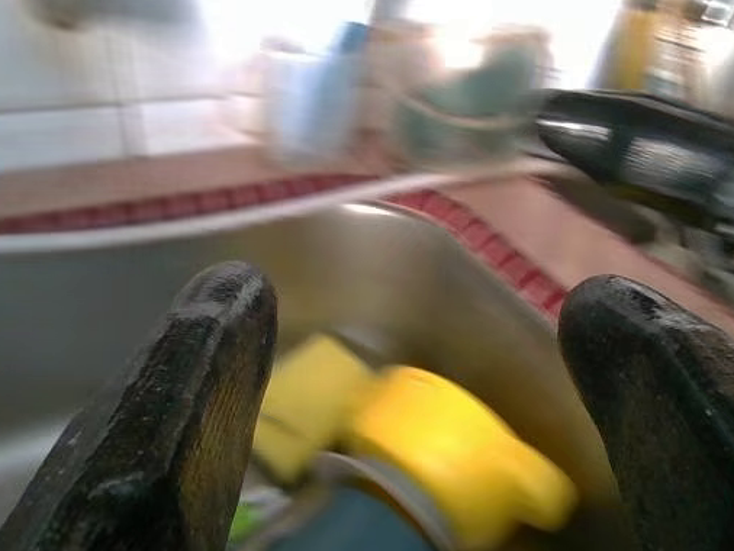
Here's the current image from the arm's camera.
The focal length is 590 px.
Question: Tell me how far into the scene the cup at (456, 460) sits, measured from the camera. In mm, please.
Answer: 286 mm

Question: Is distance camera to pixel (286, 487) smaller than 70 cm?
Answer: yes

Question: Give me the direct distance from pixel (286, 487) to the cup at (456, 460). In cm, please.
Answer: 11.8 cm

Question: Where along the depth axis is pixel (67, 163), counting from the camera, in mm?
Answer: 372 mm

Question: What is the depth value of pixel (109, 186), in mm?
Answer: 353 mm

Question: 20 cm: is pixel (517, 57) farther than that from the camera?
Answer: yes

